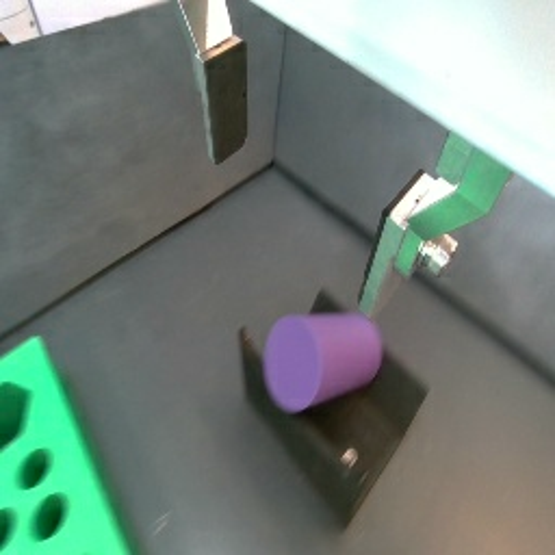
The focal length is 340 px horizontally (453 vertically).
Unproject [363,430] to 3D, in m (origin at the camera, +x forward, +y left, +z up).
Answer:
(0.292, -0.080, -0.098)

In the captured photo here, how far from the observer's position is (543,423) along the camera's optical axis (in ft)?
0.99

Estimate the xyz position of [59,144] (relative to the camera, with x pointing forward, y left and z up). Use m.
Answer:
(0.382, 0.240, 0.116)

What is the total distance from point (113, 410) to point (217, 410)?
97 mm

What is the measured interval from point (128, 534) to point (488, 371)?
13.31 inches

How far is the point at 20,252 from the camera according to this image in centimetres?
36.1

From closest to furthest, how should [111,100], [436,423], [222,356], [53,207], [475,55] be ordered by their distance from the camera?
1. [475,55]
2. [436,423]
3. [222,356]
4. [53,207]
5. [111,100]

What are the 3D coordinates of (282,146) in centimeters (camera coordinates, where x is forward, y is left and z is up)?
(51.8, -1.8, 15.3)

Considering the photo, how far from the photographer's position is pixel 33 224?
0.37 metres

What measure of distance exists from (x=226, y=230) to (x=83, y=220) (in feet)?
0.56

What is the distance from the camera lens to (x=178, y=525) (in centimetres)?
26.0

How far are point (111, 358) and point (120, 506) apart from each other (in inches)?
4.48

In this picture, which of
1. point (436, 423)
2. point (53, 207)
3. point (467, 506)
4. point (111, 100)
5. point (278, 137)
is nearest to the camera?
point (467, 506)

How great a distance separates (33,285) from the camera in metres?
0.37

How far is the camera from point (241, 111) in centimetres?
16.3

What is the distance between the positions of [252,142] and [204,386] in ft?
0.97

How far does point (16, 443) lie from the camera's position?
0.802 ft

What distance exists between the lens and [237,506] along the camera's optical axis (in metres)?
0.27

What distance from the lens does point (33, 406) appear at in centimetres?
26.0

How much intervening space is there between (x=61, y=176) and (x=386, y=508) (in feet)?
1.36

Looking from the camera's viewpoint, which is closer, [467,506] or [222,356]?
[467,506]

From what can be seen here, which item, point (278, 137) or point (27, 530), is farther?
point (278, 137)

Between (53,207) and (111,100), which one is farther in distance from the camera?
(111,100)
